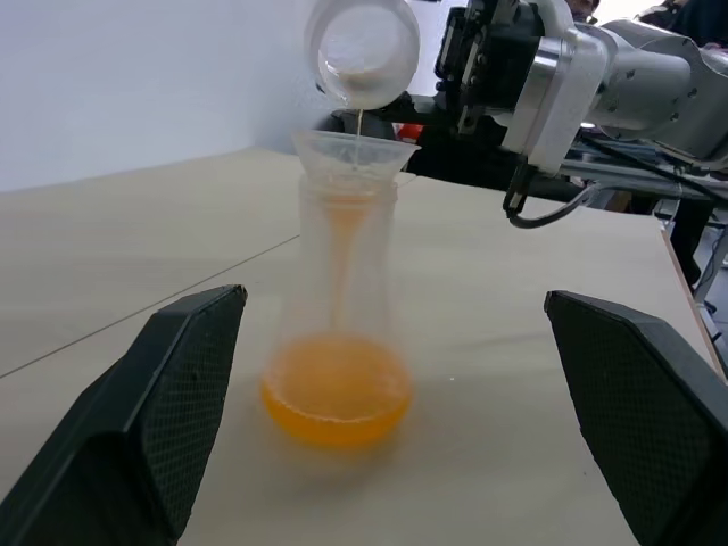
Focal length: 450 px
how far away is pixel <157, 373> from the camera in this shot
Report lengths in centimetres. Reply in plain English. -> Along the camera's viewing axis, pixel <157, 373> is 6.2 centimetres out.
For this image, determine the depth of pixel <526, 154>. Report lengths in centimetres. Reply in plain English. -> In camera coordinates, pixel <526, 154> has a depth of 21.5 centimetres.
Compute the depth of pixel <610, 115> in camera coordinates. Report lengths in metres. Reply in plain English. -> Seen from the camera, pixel <610, 115> lies at a depth of 0.237 metres.
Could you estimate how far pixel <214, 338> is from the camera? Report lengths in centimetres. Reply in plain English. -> Measured from the camera, pixel <214, 338> is 8.2 centimetres away.
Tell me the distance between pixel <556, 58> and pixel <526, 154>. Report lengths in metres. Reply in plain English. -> distance from pixel <556, 58> to pixel <526, 154> is roughly 0.043 metres
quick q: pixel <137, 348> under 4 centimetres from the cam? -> No.
